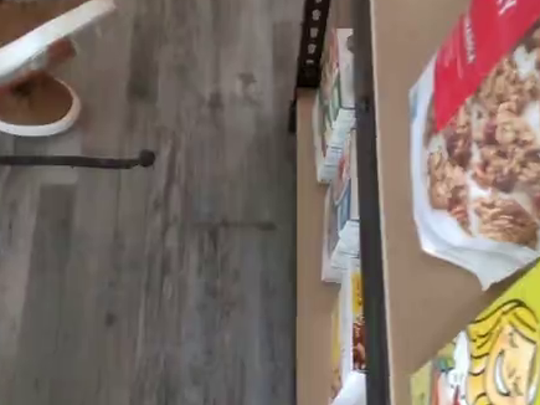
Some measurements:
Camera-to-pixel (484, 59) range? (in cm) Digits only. 30.3
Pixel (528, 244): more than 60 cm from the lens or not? No.
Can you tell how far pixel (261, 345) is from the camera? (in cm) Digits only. 106.6
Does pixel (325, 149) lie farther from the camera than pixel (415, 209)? Yes.
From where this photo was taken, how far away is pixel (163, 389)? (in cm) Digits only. 103.2
